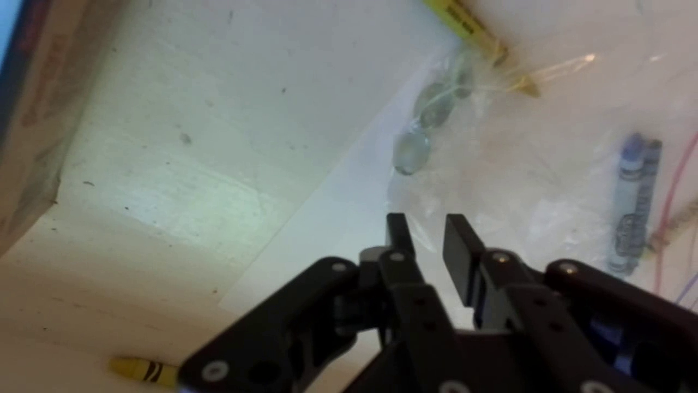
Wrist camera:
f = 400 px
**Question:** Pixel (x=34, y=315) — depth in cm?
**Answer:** 17.8 centimeters.

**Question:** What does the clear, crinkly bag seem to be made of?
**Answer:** Thin transparent plastic

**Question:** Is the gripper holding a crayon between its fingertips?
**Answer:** No, there is nothing between its fingertips.

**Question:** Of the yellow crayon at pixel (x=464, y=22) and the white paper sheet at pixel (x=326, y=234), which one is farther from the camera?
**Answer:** The white paper sheet.

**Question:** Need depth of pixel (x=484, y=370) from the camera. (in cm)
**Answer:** 8.3 centimeters.

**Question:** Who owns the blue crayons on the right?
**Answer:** The photo can't tell me who owns them.

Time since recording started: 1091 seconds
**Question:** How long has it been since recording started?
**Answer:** 1091 seconds

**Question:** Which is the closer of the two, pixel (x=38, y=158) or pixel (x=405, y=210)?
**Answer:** Pixel (x=38, y=158).

